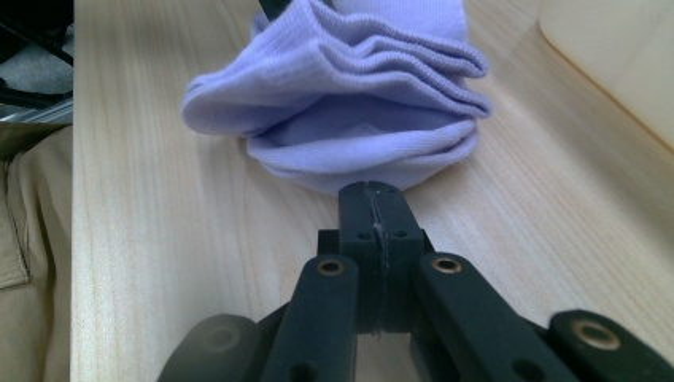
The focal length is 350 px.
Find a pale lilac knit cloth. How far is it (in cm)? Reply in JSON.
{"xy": [352, 107], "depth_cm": 10.4}
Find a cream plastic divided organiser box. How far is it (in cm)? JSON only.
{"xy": [611, 35], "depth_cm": 11.5}
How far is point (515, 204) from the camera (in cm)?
11.2
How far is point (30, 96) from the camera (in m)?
1.137
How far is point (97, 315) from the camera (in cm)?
11.1
